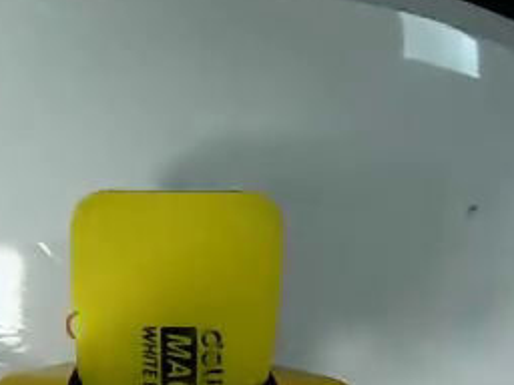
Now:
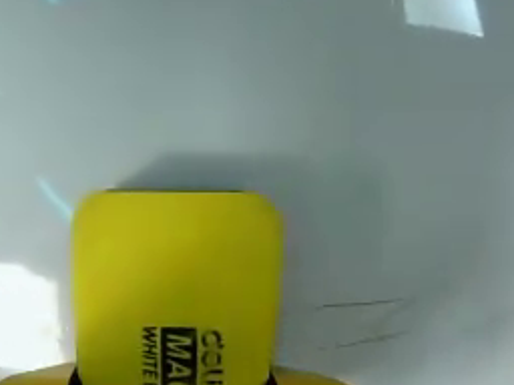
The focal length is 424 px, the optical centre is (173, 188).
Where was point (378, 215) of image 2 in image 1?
hidden
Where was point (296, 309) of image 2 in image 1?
hidden
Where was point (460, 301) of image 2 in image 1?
hidden
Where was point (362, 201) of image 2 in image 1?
hidden
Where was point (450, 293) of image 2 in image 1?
hidden
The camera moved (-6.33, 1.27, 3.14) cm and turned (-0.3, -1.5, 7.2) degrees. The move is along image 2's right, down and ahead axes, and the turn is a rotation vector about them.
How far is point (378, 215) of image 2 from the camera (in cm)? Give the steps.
In image 1: hidden, so can't triangulate
Estimated depth ≈ 12.0 cm
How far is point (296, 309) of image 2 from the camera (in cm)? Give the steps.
In image 1: hidden, so can't triangulate
Estimated depth ≈ 12.1 cm
